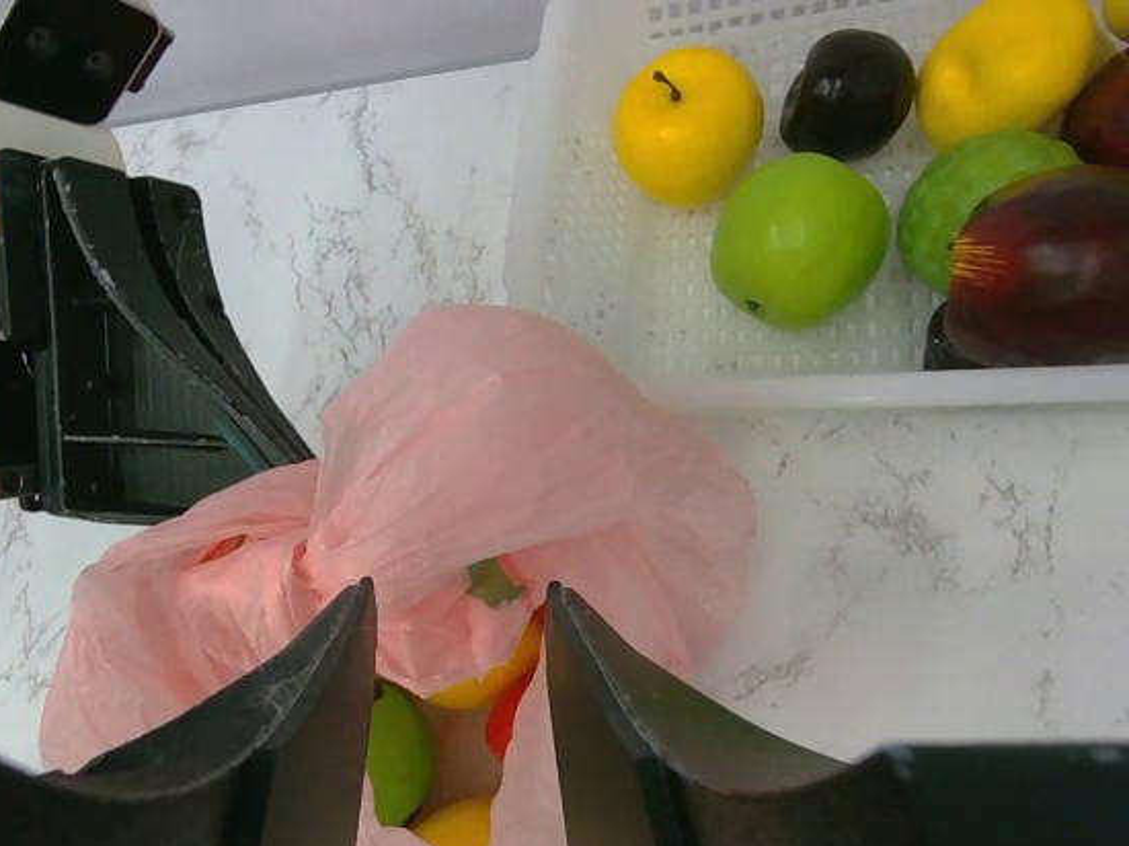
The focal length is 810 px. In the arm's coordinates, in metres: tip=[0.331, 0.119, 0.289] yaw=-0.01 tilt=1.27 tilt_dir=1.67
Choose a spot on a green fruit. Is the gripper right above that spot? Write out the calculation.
Green fruit: at (803, 231)
Going straight down, the gripper lands at: (520, 647)
Error right in the image ≈ 0.097 m
Error up in the image ≈ 0.208 m
Image right, in the arm's axes = (cos(yaw), sin(yaw)) = (cos(-0.01), sin(-0.01)) = (1.000, -0.010)
Image up, in the arm's axes = (-sin(yaw), cos(yaw)) = (0.010, 1.000)
Move = error right × image right + error up × image up = 0.097 × (1.000, -0.010) + 0.208 × (0.010, 1.000) = (0.099, 0.207) m
New position = tip + move = (0.331, 0.119) + (0.099, 0.207) = (0.430, 0.326) m
Length of the move = √(0.099² + 0.207²) = 0.229 m
Lined up (within 0.02 m)? 0.229 ≥ 0.02, so no
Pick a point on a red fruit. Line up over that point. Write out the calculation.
Red fruit: at (1039, 257)
Going straight down, the gripper lands at: (520, 647)
Error right in the image ≈ 0.163 m
Error up in the image ≈ 0.142 m
Image right, in the arm's axes = (cos(yaw), sin(yaw)) = (cos(-0.01), sin(-0.01)) = (1.000, -0.010)
Image up, in the arm's axes = (-sin(yaw), cos(yaw)) = (0.010, 1.000)
Move = error right × image right + error up × image up = 0.163 × (1.000, -0.010) + 0.142 × (0.010, 1.000) = (0.164, 0.140) m
New position = tip + move = (0.331, 0.119) + (0.164, 0.140) = (0.495, 0.259) m
Length of the move = √(0.164² + 0.140²) = 0.216 m
Lined up to begin with (within 0.02 m)? 0.216 ≥ 0.02, so no
